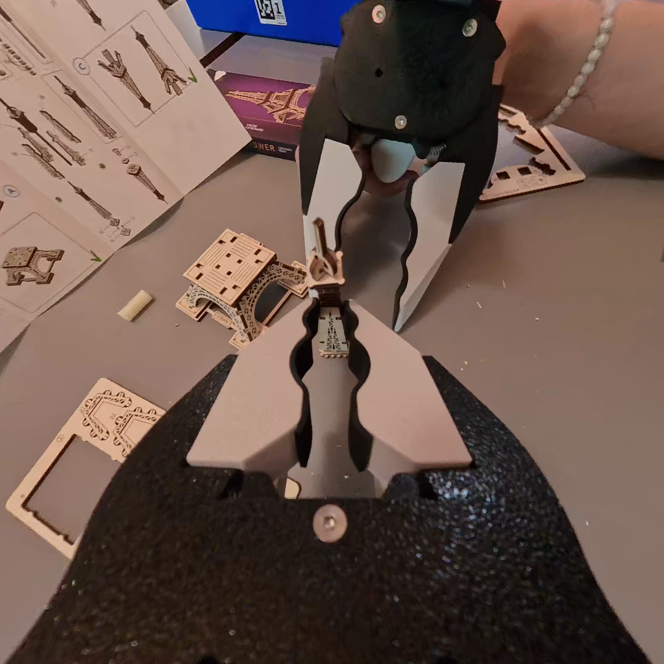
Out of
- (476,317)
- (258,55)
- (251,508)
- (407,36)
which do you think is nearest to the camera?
(251,508)

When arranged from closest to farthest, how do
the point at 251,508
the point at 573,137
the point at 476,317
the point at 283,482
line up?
the point at 251,508 → the point at 283,482 → the point at 476,317 → the point at 573,137

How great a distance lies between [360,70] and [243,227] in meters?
0.154

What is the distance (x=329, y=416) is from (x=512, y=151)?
28.8 cm

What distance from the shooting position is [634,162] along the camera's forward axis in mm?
238

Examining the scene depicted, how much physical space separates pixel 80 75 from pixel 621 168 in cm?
44.4

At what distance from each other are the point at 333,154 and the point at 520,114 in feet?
0.803

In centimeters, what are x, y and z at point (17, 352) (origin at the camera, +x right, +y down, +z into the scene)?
(-25.0, 1.6, 22.1)

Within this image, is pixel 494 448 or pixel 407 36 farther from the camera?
pixel 407 36

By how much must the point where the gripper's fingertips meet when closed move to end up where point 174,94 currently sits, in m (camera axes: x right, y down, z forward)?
(-0.137, -0.193, 0.090)

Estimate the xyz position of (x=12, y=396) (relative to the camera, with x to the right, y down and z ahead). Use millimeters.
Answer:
(-237, 48, 207)

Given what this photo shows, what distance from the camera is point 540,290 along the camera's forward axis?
0.662ft

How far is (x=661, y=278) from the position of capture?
197mm

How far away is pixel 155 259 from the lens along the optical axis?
9.70 inches

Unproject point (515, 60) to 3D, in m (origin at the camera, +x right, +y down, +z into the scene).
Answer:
(0.114, -0.168, 0.173)

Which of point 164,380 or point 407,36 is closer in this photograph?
point 407,36

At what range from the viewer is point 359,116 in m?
0.140

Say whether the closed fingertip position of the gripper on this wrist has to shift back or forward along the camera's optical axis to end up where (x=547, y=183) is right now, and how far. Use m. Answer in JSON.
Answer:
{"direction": "forward", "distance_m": 0.081}

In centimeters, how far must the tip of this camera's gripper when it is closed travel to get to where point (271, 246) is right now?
11.8

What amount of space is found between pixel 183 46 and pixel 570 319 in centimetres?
37.2

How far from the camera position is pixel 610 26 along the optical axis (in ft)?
0.530

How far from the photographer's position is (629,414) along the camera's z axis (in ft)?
0.545

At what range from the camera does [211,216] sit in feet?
0.854

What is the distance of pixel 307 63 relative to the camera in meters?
0.344

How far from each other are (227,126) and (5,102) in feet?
0.493

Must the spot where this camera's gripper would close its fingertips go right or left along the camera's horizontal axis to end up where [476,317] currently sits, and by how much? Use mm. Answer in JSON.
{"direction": "right", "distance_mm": 103}
